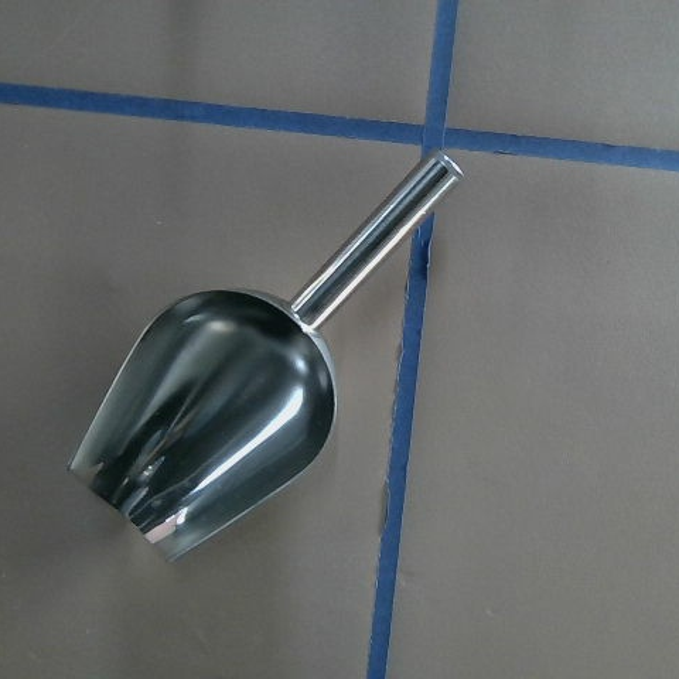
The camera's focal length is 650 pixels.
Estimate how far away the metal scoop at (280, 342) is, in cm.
31.6
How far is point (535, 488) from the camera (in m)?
0.345
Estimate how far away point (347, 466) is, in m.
0.343
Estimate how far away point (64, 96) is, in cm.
32.7
